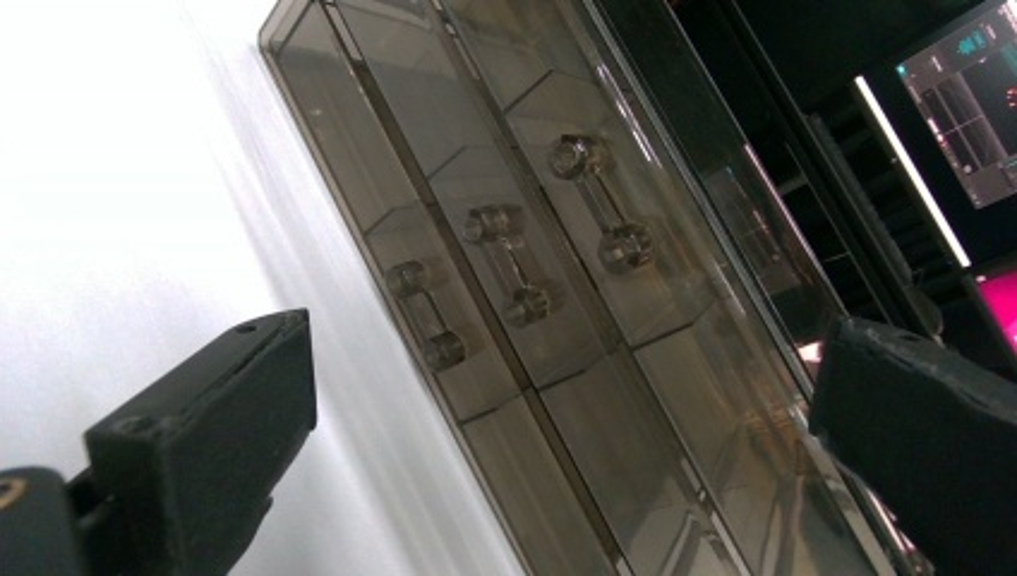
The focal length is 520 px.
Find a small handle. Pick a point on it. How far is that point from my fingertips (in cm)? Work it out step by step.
Where the fingertips would meet: pixel (549, 318), depth ≈ 11.2 cm
Small handle: pixel (408, 277), depth ≈ 16.2 cm
Forward = object depth − fingertip depth = 16.2 − 11.2 = 5.0 cm
Right of the fingertips ≈ -3.9 cm
Down from the fingertips ≈ -1.0 cm
Distance = √(forward² + right² + down²) = √(5.0² + (-3.9)² + (-1.0)²) = 6.4 cm
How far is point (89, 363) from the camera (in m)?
0.112
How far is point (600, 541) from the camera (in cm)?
15.3
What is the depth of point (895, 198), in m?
1.186
